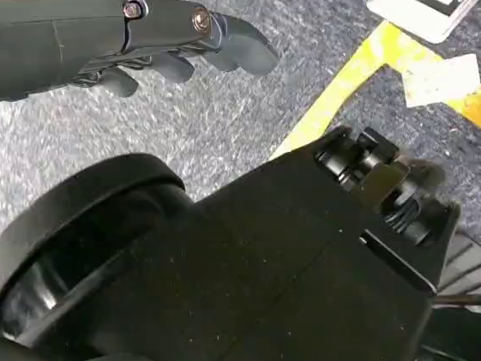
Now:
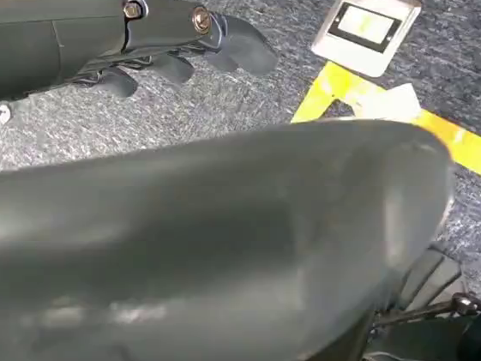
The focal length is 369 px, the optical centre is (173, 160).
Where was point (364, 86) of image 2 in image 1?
[420, 52]
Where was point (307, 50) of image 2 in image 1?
[362, 5]
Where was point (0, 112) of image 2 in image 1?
hidden
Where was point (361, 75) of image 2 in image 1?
[419, 39]
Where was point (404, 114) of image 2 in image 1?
[461, 90]
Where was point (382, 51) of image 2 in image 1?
[449, 13]
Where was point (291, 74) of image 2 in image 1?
[339, 30]
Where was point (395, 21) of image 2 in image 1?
out of view
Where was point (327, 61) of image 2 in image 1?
[382, 20]
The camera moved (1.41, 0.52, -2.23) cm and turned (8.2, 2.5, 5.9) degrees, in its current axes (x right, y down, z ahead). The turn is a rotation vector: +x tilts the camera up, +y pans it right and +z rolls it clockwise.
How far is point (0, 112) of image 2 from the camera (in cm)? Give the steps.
Match in image 1: hidden, so can't triangulate
Estimated depth: about 101.4 cm
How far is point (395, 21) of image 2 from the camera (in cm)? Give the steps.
Match in image 1: out of view, so can't triangulate
Estimated depth: about 54.3 cm
